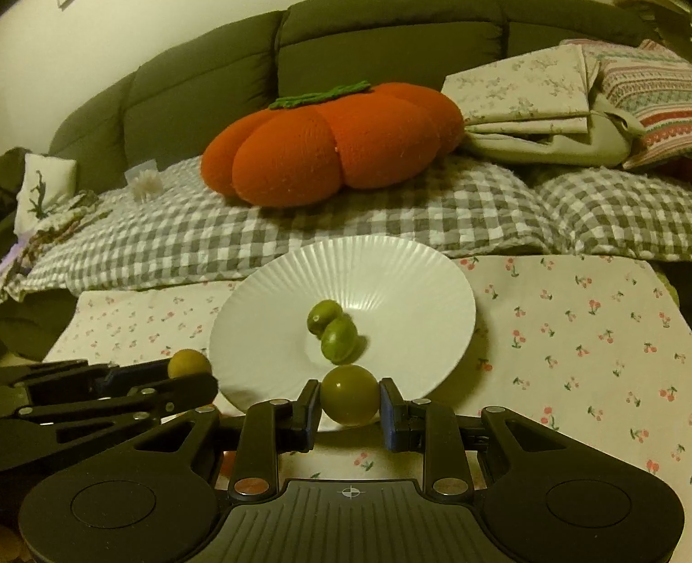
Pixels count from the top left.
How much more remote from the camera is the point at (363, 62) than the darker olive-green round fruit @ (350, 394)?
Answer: 57.3 cm
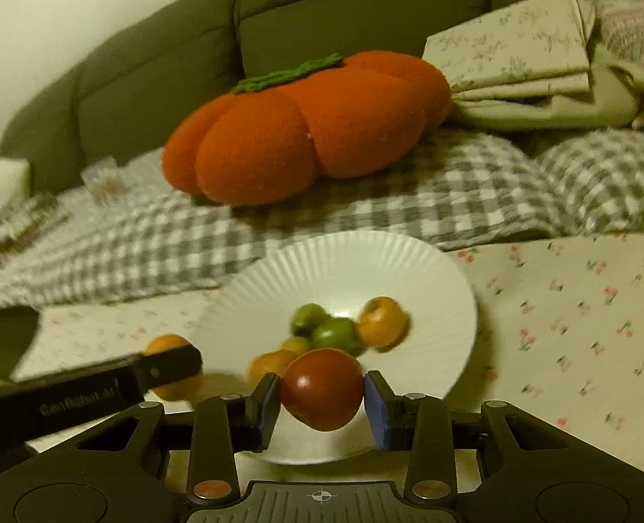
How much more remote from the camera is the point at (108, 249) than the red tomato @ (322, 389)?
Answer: 31.7 cm
